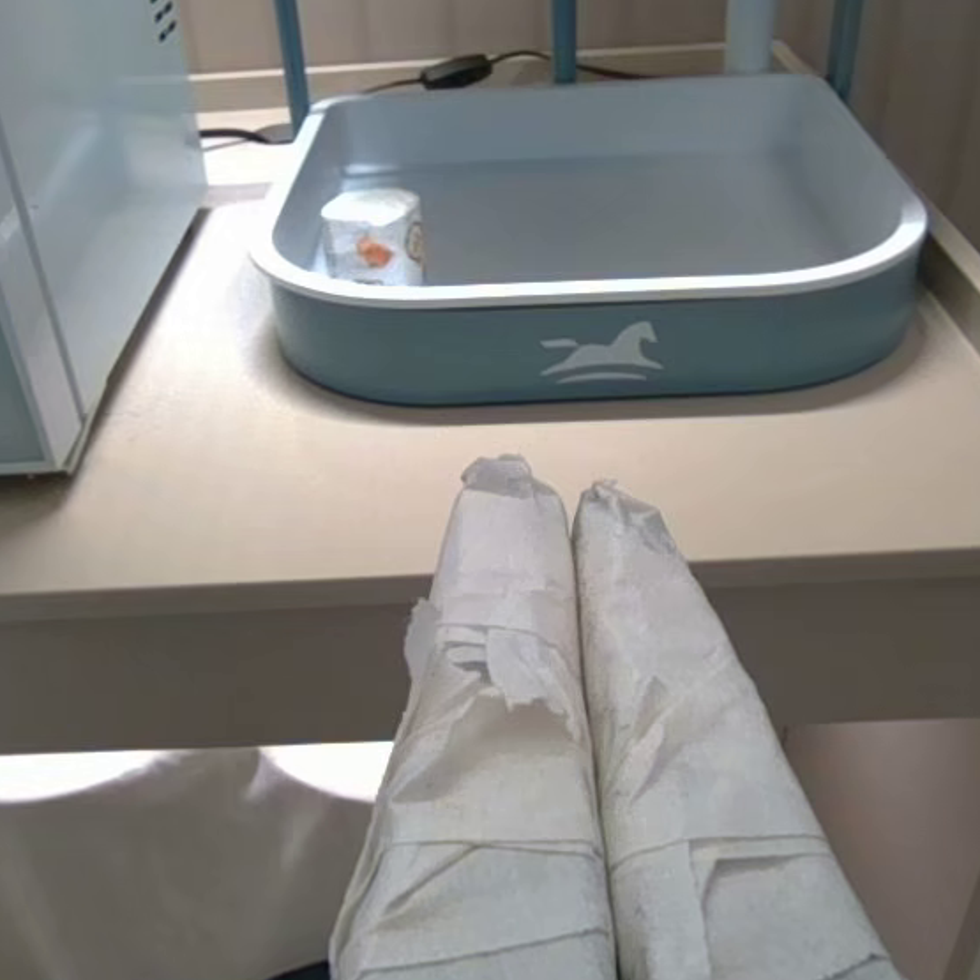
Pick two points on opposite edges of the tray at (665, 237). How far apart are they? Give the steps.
True size ≈ 32.8 cm
Opposite edges: (253, 258), (925, 225)
Size in the image = √((925 − 253)² + (258 − 225)²) = 673 px
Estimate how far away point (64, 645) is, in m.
0.48
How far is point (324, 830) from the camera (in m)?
0.71
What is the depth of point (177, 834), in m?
0.74
